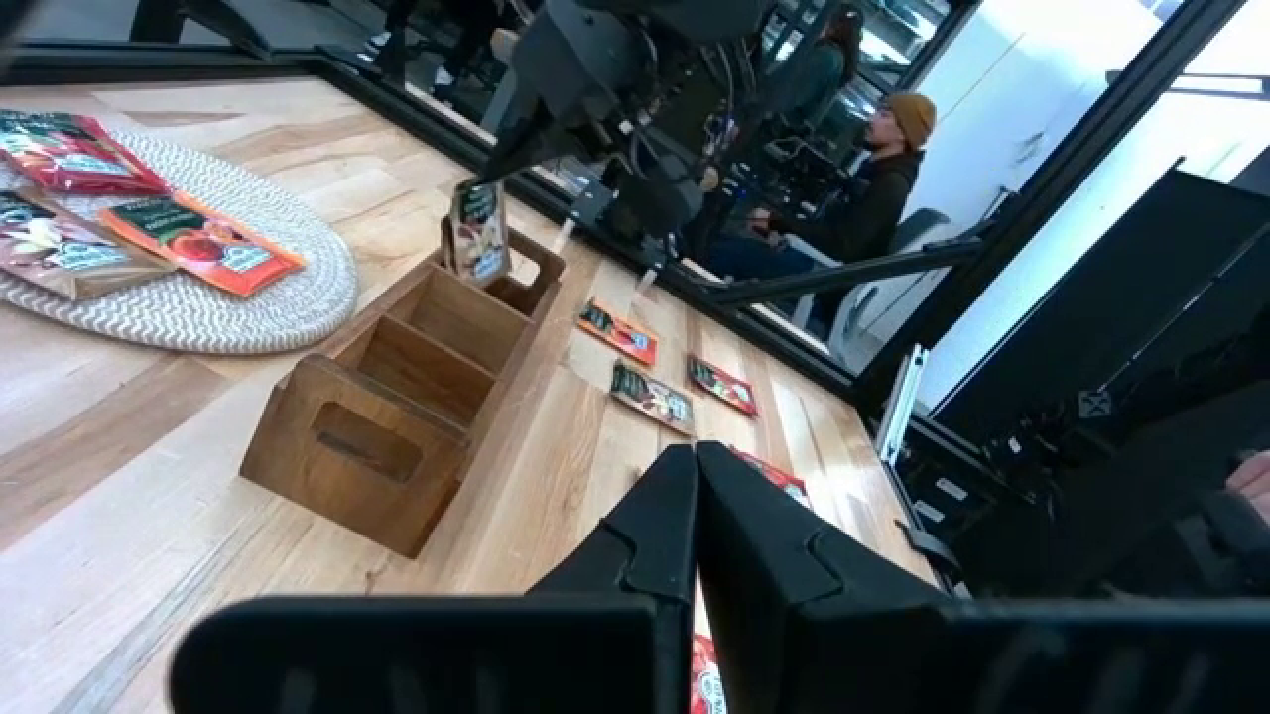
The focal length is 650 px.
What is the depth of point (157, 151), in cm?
38.5
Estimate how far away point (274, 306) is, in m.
0.334
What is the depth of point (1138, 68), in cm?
62.0
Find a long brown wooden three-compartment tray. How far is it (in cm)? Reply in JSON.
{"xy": [381, 413], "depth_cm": 23.7}
